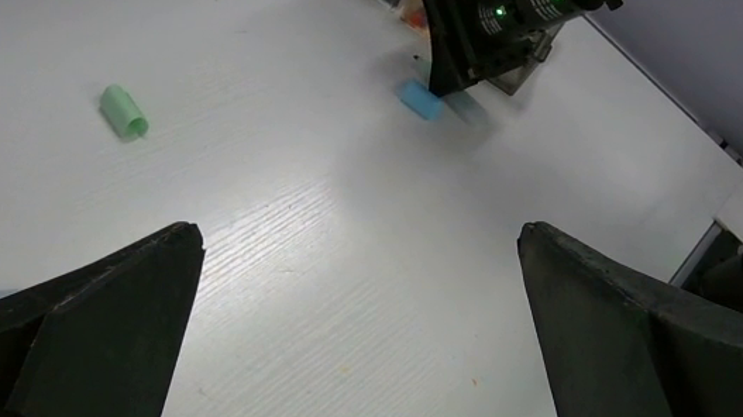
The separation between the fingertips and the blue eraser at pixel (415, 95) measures 16.3 in.
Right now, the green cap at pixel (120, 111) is 13.6 in from the gripper tips.
